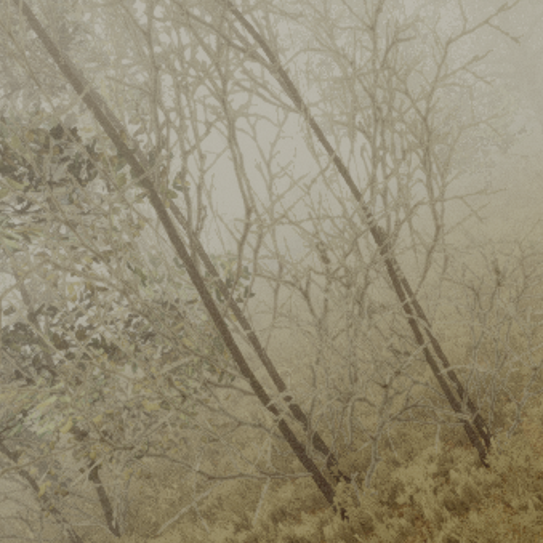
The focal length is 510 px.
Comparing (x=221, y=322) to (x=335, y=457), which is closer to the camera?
(x=221, y=322)

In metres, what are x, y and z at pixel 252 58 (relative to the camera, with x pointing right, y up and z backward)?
(-0.15, 2.06, -5.27)

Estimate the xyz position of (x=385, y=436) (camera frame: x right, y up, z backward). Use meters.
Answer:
(1.68, -2.43, -7.18)

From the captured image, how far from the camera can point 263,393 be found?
5.90 metres

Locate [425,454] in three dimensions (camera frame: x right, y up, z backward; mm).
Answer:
(1919, -2281, -6023)

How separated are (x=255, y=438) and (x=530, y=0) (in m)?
14.3

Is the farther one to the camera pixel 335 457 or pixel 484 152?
pixel 484 152

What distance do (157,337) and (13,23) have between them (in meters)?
4.96

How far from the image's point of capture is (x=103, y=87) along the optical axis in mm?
8050

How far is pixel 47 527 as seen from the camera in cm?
1010

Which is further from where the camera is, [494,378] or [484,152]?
[484,152]

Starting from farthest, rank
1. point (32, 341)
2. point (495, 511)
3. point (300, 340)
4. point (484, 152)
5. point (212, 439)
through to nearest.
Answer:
point (484, 152)
point (300, 340)
point (32, 341)
point (212, 439)
point (495, 511)

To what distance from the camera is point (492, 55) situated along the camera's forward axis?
2196 centimetres

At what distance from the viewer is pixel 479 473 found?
18.3 feet

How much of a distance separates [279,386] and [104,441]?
8.52ft

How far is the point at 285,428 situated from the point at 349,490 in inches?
46.5

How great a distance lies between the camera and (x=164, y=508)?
793cm

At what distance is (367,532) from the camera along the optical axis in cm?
590

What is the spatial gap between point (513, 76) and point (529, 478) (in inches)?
646

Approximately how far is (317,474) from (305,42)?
53.5 ft

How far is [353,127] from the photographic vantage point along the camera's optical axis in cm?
576

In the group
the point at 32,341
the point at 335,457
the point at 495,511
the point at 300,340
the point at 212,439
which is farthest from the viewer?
the point at 300,340

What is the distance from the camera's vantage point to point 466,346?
8.41 metres
